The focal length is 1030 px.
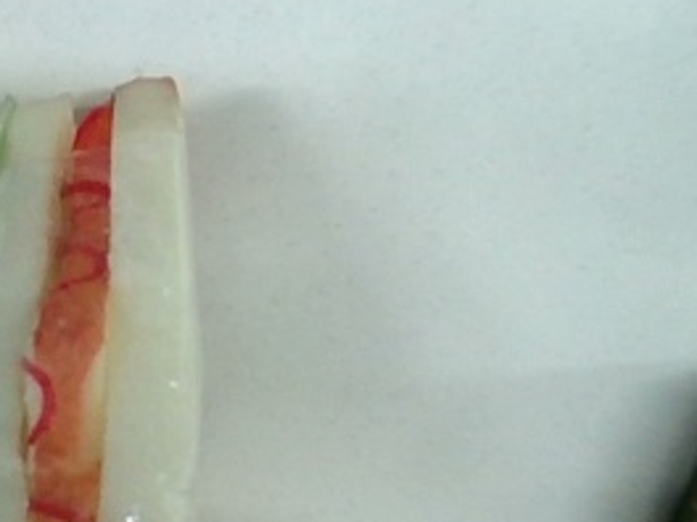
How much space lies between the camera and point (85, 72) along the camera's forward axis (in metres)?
0.201

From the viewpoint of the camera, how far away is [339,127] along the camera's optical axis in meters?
0.213

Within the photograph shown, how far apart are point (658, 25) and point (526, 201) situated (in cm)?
4.2

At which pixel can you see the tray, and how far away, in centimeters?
(497,204), 22.2 centimeters

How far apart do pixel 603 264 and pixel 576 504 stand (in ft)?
0.182

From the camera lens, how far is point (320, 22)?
208 millimetres

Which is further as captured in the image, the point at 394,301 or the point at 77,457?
the point at 394,301

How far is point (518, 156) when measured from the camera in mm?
221

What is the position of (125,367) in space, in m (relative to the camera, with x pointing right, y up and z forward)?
(-0.033, -0.016, 0.146)

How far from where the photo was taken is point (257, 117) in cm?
20.9

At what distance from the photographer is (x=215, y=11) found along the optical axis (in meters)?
0.204

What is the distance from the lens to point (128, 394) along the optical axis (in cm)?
14.4

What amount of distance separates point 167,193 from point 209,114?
43mm

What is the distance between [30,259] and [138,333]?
0.023 meters

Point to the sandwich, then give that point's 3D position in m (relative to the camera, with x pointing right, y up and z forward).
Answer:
(35, 467), at (-0.042, -0.028, 0.134)

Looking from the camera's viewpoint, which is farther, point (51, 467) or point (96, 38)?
point (96, 38)

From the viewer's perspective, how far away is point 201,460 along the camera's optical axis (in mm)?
222

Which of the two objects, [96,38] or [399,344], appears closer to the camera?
[96,38]

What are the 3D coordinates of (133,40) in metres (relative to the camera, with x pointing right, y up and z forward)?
(-0.043, 0.044, 0.202)
